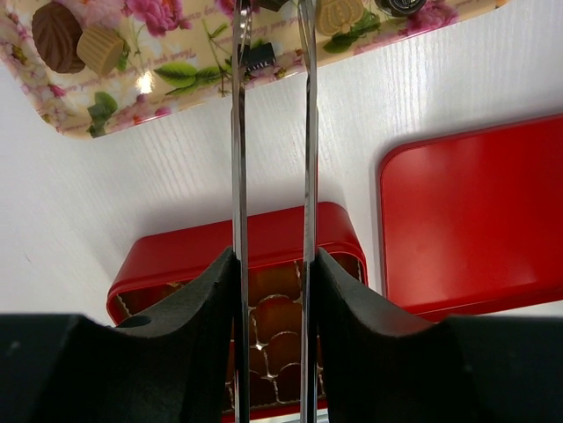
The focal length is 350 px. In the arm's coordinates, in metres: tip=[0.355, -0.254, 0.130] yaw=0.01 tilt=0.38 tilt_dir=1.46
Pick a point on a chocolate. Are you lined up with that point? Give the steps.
Chocolate: at (55, 28)
Going straight down, the gripper lands at: (268, 162)
Gap right in the picture ≈ -0.114 m
Gap up in the picture ≈ 0.086 m
Picture right, in the arm's axes = (cos(yaw), sin(yaw)) = (cos(0.01), sin(0.01)) = (1.000, 0.010)
Picture up, in the arm's axes = (-sin(yaw), cos(yaw)) = (-0.010, 1.000)
Move = gap right × picture right + gap up × picture up = -0.114 × (1.000, 0.010) + 0.086 × (-0.010, 1.000) = (-0.115, 0.085) m
New position = tip + move = (0.355, -0.254) + (-0.115, 0.085) = (0.240, -0.169) m
Length of the move = √((-0.115)² + 0.085²) = 0.143 m
Lined up (within 0.02 m)? 0.143 ≥ 0.02, so no
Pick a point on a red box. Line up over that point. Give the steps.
Red box: at (163, 262)
Going straight down, the gripper lands at: (268, 162)
Gap right in the picture ≈ -0.077 m
Gap up in the picture ≈ -0.059 m
Picture right, in the arm's axes = (cos(yaw), sin(yaw)) = (cos(0.01), sin(0.01)) = (1.000, 0.010)
Picture up, in the arm's axes = (-sin(yaw), cos(yaw)) = (-0.010, 1.000)
Move = gap right × picture right + gap up × picture up = -0.077 × (1.000, 0.010) + (-0.059) × (-0.010, 1.000) = (-0.076, -0.060) m
New position = tip + move = (0.355, -0.254) + (-0.076, -0.060) = (0.279, -0.314) m
Length of the move = √((-0.076)² + (-0.060)²) = 0.097 m
Lined up already (within 0.02 m)? 0.097 ≥ 0.02, so no
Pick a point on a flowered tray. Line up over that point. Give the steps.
Flowered tray: at (174, 63)
Going straight down, the gripper lands at: (268, 162)
Gap right in the picture ≈ -0.056 m
Gap up in the picture ≈ 0.068 m
Picture right, in the arm's axes = (cos(yaw), sin(yaw)) = (cos(0.01), sin(0.01)) = (1.000, 0.010)
Picture up, in the arm's axes = (-sin(yaw), cos(yaw)) = (-0.010, 1.000)
Move = gap right × picture right + gap up × picture up = -0.056 × (1.000, 0.010) + 0.068 × (-0.010, 1.000) = (-0.057, 0.067) m
New position = tip + move = (0.355, -0.254) + (-0.057, 0.067) = (0.298, -0.187) m
Length of the move = √((-0.057)² + 0.067²) = 0.088 m
Lined up already (within 0.02 m)? 0.088 ≥ 0.02, so no
